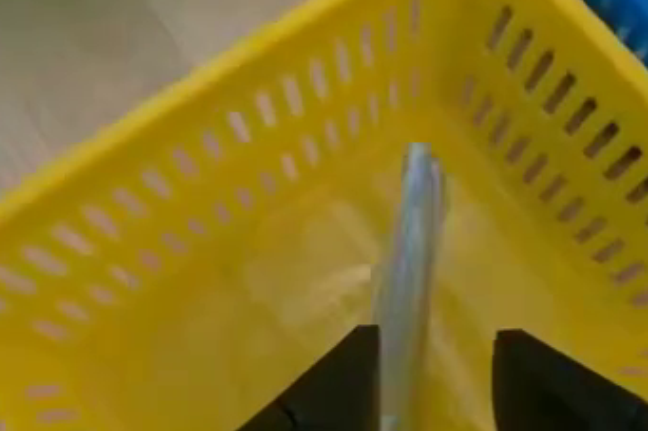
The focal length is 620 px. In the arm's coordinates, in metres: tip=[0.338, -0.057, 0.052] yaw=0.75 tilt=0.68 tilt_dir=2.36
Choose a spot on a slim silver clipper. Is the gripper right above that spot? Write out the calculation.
Slim silver clipper: pixel (409, 280)
Spot straight below the gripper: (420, 380)
Gap right in the picture ≈ -0.003 m
Gap up in the picture ≈ 0.023 m
Picture right, in the arm's axes = (cos(yaw), sin(yaw)) = (cos(0.75), sin(0.75)) = (0.732, 0.682)
Picture up, in the arm's axes = (-sin(yaw), cos(yaw)) = (-0.682, 0.732)
Move = gap right * picture right + gap up * picture up = -0.003 * (0.732, 0.682) + 0.023 * (-0.682, 0.732) = (-0.018, 0.015) m
Target = tip + move = (0.338, -0.057) + (-0.018, 0.015) = (0.320, -0.042) m
Length of the move = sqrt((-0.018)^2 + 0.015^2) = 0.023 m
Lined up (within 0.02 m)? 0.023 >= 0.02, so no
